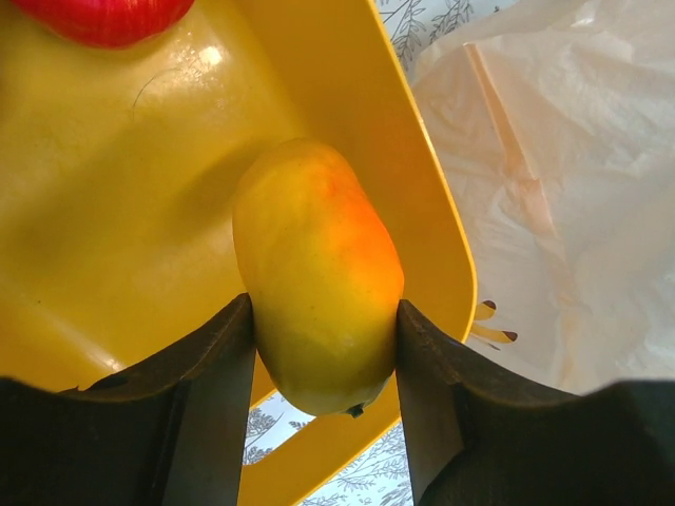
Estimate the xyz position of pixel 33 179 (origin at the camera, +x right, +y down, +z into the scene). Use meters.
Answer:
(-0.145, -0.038, 0.201)

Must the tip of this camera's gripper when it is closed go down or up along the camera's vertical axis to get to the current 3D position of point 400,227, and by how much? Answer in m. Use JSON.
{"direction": "up", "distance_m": 0.033}

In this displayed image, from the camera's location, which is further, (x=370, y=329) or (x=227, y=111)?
(x=227, y=111)

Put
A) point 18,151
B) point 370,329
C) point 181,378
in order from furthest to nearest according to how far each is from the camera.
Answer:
point 18,151
point 370,329
point 181,378

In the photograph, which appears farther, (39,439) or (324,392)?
(324,392)

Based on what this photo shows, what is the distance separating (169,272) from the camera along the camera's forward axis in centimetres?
24.1

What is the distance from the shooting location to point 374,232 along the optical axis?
0.141 m

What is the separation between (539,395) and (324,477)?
149mm

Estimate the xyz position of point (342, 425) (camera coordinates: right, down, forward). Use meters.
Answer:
(0.006, 0.081, 0.198)

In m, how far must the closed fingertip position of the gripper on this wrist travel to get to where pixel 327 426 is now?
0.084

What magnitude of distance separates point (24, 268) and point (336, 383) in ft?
0.613

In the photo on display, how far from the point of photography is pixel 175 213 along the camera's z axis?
23.0cm

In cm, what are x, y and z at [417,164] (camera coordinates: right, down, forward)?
(3.4, -3.6, 16.2)

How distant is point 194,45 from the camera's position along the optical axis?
206 mm

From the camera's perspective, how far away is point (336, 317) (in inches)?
4.75

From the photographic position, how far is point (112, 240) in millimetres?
224

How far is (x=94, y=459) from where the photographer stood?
0.165ft

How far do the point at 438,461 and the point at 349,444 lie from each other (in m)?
0.114

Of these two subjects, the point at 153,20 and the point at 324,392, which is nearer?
the point at 324,392

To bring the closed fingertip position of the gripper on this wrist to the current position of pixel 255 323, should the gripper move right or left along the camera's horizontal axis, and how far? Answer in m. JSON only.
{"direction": "left", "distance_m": 0.023}

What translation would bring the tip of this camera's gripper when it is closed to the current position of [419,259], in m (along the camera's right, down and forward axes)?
(0.046, -0.016, 0.057)

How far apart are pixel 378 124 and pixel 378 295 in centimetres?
7.7

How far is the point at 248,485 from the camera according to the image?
0.198m

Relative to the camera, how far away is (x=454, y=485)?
7.7 centimetres

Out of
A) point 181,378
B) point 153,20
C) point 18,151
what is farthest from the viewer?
point 18,151

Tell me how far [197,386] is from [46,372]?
0.595 ft

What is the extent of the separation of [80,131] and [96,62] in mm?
33
